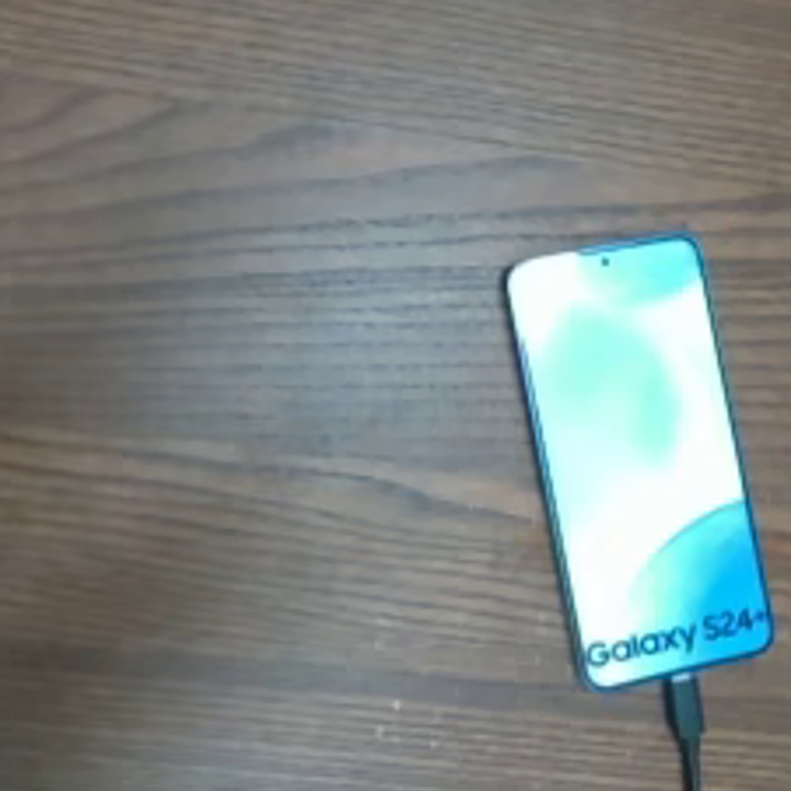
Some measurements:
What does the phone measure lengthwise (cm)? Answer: Roughly 15.8 cm.
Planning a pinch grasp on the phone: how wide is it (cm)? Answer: Roughly 7.4 cm.
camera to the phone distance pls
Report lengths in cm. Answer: Roughly 41.4 cm.
